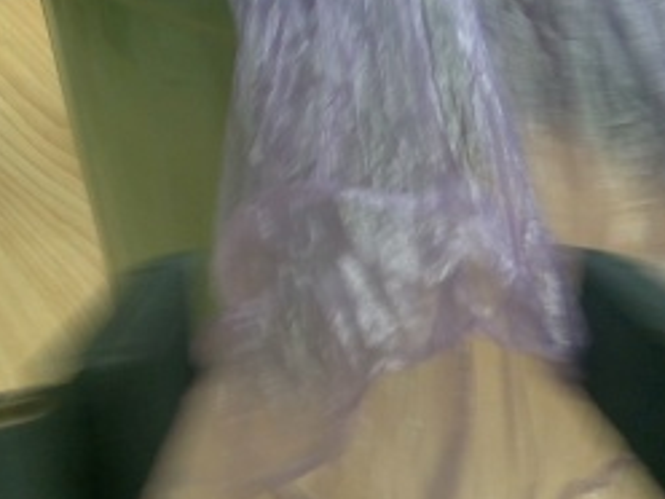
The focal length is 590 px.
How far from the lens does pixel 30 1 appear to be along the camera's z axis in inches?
19.66

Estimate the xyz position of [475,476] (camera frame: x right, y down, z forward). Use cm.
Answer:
(5.6, 8.8, 22.8)

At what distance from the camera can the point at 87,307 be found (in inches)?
10.88

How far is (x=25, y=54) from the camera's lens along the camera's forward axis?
0.434m

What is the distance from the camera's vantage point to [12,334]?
25.9 cm

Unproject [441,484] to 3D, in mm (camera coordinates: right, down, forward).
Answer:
(42, 90, 225)

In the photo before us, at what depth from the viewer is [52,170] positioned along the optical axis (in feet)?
1.128

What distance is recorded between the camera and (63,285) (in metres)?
0.284

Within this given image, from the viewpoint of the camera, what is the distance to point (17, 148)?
0.353 metres

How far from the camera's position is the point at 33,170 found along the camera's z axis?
34.1 centimetres

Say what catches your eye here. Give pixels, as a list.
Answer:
- bin (138, 122)
- bag (366, 283)
